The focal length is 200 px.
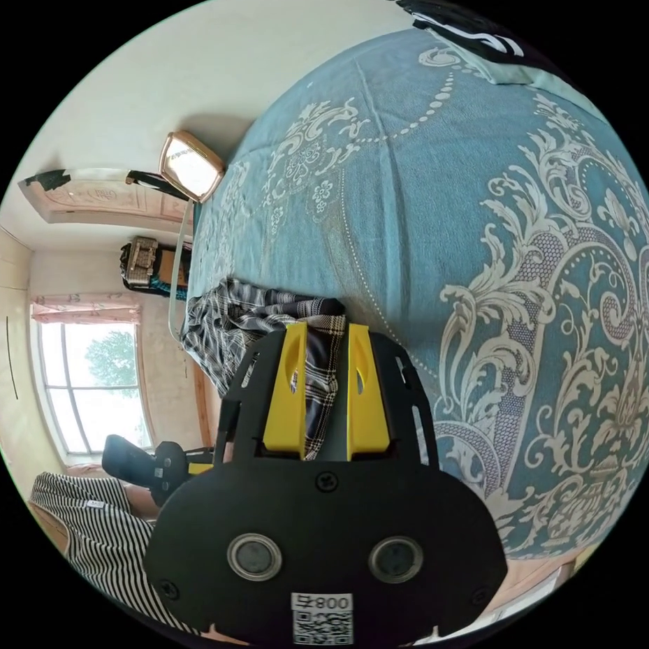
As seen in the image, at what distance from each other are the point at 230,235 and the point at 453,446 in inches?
28.33

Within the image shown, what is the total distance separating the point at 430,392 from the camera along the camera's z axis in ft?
0.518

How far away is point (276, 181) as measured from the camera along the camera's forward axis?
0.382 m

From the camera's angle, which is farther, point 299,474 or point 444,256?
point 444,256

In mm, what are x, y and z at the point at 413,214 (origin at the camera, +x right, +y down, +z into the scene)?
(93, -116, 175)

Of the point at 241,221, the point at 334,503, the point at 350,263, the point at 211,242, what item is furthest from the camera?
the point at 211,242

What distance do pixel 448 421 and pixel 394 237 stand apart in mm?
191

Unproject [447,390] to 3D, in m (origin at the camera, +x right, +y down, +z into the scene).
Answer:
(0.109, 0.058, 0.148)

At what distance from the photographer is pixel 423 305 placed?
0.555 ft

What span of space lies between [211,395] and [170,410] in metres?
1.007

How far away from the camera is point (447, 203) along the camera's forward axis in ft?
0.489

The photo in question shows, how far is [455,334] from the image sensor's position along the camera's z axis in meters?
0.147

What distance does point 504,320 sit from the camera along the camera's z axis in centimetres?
11.8

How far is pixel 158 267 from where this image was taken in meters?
2.001

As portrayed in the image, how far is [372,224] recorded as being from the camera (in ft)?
0.690

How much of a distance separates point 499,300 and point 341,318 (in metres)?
0.158

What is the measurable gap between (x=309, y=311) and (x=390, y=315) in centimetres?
10.6

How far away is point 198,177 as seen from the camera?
796 millimetres

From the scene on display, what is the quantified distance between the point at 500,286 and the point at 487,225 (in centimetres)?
5.7

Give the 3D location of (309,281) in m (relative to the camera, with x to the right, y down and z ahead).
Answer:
(-0.023, -0.062, 0.282)

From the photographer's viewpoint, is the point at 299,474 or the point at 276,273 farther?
the point at 276,273

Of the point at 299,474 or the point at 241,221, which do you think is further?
the point at 241,221

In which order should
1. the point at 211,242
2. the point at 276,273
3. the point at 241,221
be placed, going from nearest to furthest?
the point at 276,273, the point at 241,221, the point at 211,242
